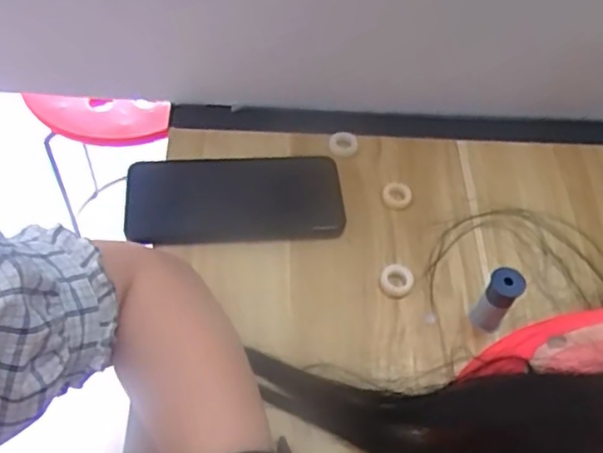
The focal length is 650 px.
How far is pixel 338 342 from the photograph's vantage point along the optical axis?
1.429 feet

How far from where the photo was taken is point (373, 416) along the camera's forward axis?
0.377 metres

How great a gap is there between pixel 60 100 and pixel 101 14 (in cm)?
60.1

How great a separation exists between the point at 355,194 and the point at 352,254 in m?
0.053

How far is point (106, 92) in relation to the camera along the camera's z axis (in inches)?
21.87

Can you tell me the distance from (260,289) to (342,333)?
67mm

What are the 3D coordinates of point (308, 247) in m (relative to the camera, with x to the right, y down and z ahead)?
(0.005, 0.016, 0.485)

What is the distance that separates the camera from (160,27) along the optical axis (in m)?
0.455

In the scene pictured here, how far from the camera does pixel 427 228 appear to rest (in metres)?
0.497

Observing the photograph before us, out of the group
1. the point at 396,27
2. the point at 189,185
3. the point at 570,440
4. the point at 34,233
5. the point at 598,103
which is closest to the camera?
the point at 570,440

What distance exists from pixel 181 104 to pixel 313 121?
115 millimetres

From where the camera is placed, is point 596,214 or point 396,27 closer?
point 396,27

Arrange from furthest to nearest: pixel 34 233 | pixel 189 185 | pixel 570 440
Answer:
1. pixel 189 185
2. pixel 34 233
3. pixel 570 440

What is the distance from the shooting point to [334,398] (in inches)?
15.60

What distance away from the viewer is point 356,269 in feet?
1.550

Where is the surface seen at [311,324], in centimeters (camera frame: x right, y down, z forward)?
(0.7, 6.8, 44.4)

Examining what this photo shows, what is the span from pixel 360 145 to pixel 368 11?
0.133m

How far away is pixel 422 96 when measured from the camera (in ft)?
1.797

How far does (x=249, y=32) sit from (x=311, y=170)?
12.1cm

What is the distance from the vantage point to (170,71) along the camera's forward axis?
0.514 metres

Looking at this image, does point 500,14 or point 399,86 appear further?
point 399,86

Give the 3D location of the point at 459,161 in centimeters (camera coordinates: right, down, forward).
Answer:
(13.0, -5.3, 54.0)

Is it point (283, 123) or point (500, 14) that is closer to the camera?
point (500, 14)
